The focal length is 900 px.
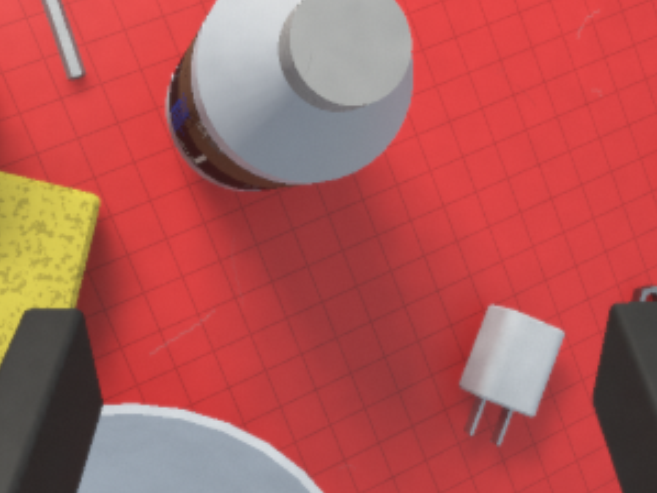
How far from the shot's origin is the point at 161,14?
335mm

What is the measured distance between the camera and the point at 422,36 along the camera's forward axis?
14.27 inches

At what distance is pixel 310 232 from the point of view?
35.3cm

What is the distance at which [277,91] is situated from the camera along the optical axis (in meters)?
0.227

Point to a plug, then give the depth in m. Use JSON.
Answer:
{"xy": [508, 366], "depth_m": 0.349}

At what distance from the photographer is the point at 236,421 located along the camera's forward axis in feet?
1.140

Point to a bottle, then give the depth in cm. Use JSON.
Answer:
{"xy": [291, 78], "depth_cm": 21.6}

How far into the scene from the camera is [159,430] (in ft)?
0.997

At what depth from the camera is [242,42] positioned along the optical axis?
9.14 inches

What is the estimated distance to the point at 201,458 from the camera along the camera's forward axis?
0.319 meters

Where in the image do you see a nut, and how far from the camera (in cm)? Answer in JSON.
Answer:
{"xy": [644, 291], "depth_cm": 38.5}
